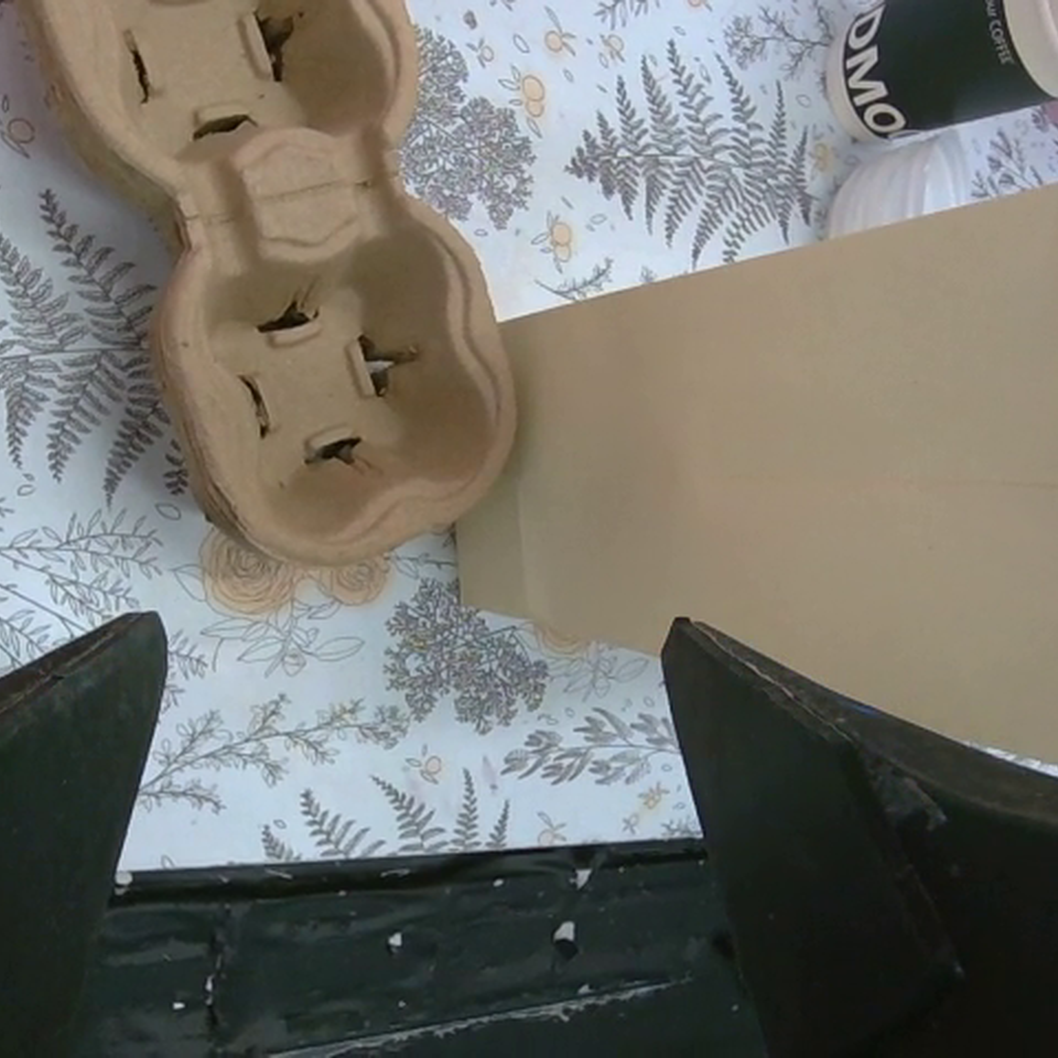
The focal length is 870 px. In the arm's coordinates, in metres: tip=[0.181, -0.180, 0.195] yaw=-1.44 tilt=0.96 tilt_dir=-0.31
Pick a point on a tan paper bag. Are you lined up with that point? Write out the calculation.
Tan paper bag: pixel (854, 452)
Where the gripper would land if lowered straight down: (157, 567)
Offset right in the picture ≈ 0.111 m
Offset up in the picture ≈ 0.036 m
Picture right, in the arm's axes = (cos(yaw), sin(yaw)) = (cos(-1.44), sin(-1.44)) = (0.130, -0.991)
Picture up, in the arm's axes = (-sin(yaw), cos(yaw)) = (0.991, 0.130)
Move = offset right · picture right + offset up · picture up = 0.111 · (0.130, -0.991) + 0.036 · (0.991, 0.130) = (0.050, -0.105) m
Goal = tip + move = (0.181, -0.180) + (0.050, -0.105) = (0.231, -0.285) m
Distance to move = √(0.050² + (-0.105)²) = 0.116 m
Lined up (within 0.02 m)? 0.116 ≥ 0.02, so no
